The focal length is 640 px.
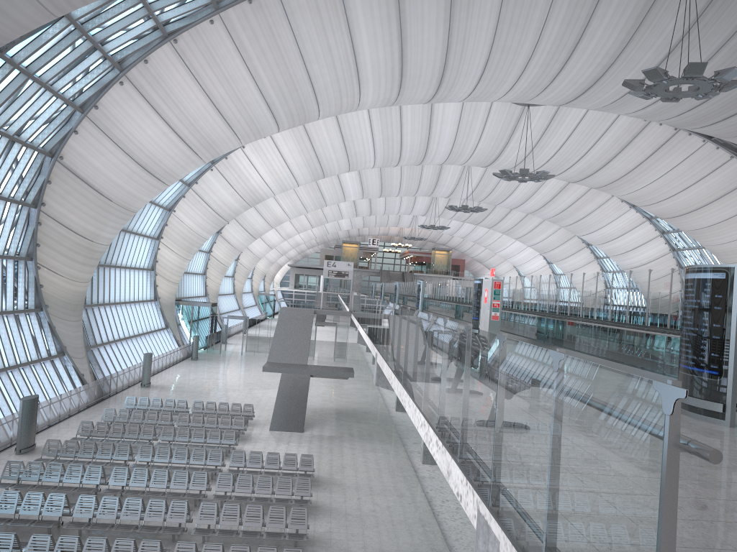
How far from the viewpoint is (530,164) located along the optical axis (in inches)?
1970

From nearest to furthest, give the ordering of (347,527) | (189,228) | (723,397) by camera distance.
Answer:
(723,397)
(347,527)
(189,228)

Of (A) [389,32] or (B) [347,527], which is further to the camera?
(A) [389,32]

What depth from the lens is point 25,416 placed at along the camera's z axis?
20916 millimetres

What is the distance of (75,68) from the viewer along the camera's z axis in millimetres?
22615

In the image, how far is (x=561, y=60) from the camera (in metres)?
28.9

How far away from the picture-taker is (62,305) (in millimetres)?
29571

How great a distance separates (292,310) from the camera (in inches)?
1250

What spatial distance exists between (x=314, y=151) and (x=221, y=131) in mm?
16302

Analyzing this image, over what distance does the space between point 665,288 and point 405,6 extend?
1660cm

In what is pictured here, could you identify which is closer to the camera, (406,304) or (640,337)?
(640,337)

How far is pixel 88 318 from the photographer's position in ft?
110

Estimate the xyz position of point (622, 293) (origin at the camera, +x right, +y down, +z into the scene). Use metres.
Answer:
(6.39, 0.44, 16.08)

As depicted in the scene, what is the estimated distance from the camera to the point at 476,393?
4426mm

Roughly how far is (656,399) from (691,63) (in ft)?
73.8

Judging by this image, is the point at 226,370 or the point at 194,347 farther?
the point at 194,347

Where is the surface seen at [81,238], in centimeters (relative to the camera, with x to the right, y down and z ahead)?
(-1307, -172, 2907)

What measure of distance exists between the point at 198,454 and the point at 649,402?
19841mm

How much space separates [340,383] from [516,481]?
126 ft

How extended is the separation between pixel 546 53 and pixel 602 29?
2.51 metres

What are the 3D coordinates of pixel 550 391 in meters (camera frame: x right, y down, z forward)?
(0.85, 0.54, 2.98)

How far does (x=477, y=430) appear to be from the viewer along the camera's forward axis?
431cm

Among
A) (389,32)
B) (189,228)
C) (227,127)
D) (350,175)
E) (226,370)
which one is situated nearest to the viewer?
(389,32)
